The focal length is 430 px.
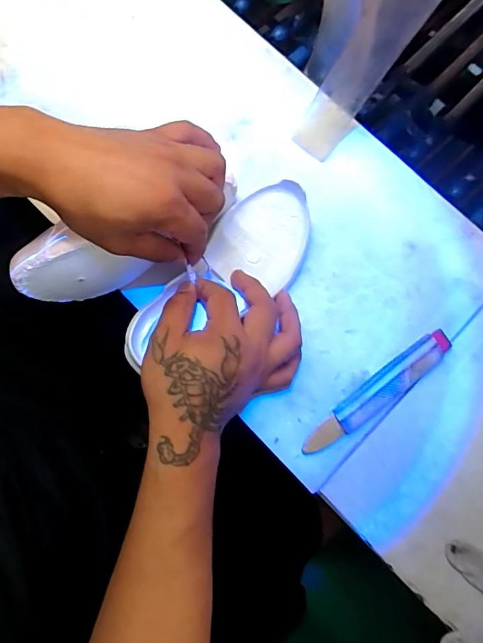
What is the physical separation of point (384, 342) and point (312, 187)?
0.551 feet

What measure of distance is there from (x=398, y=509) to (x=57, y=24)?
1.959 ft

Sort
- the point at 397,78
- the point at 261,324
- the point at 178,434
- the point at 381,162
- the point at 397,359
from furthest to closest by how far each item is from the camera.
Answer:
1. the point at 397,78
2. the point at 381,162
3. the point at 397,359
4. the point at 261,324
5. the point at 178,434

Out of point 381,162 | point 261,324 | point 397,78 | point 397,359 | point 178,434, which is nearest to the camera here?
point 178,434

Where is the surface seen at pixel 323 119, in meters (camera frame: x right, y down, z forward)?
(0.083, -0.206, 0.441)

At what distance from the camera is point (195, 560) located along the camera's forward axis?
302 mm

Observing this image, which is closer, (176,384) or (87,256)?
(176,384)

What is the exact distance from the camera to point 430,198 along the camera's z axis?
16.98 inches

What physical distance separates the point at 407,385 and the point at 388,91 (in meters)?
0.346

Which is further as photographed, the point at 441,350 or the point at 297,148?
the point at 297,148

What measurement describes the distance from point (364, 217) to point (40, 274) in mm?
300

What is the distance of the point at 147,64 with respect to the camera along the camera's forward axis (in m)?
0.461

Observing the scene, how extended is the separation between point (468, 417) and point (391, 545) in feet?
0.433

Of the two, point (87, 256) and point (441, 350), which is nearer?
point (87, 256)

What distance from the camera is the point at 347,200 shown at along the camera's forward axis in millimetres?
429

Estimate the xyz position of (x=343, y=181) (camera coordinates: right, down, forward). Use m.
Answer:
(0.101, -0.139, 0.432)

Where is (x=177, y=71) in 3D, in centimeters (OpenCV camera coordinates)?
(-6.8, -26.2, 45.4)

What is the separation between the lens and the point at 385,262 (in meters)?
0.419

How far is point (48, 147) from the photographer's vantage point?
0.279 metres

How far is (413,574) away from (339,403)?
153 mm

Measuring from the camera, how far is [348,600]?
153.0cm

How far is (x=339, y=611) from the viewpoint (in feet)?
4.887

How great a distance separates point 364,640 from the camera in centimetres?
135.0
